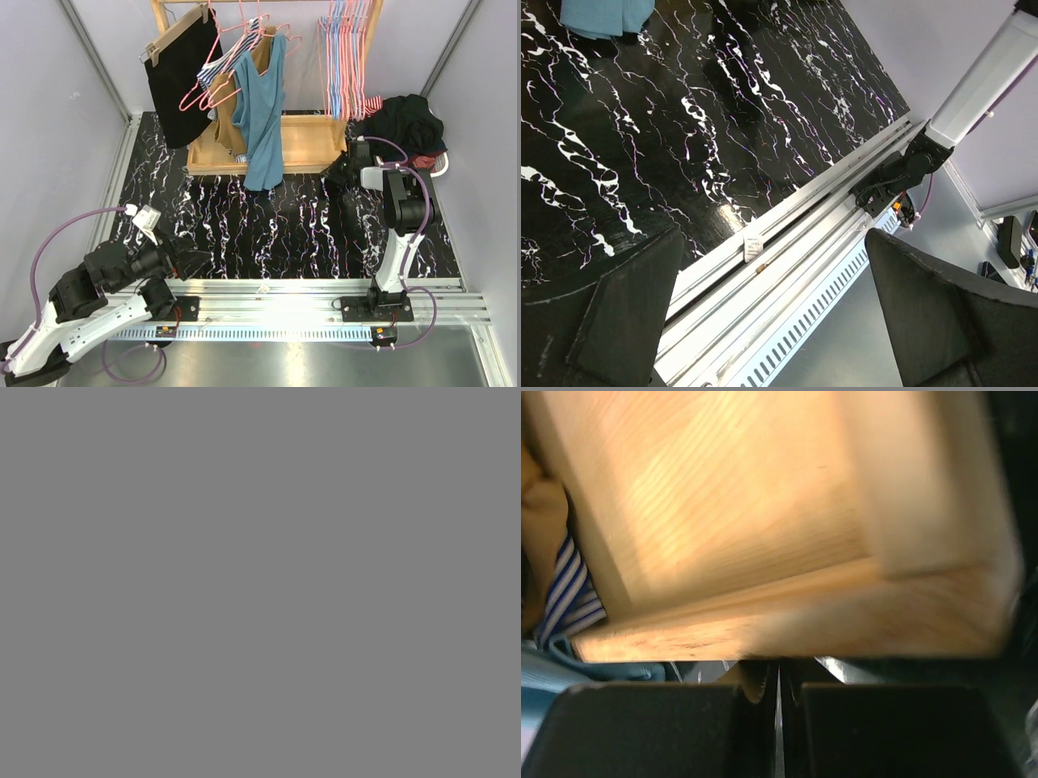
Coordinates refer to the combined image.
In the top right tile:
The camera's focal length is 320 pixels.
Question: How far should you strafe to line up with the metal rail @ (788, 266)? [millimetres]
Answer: right: 11 millimetres

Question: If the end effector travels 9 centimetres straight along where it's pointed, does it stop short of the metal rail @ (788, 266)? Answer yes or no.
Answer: yes

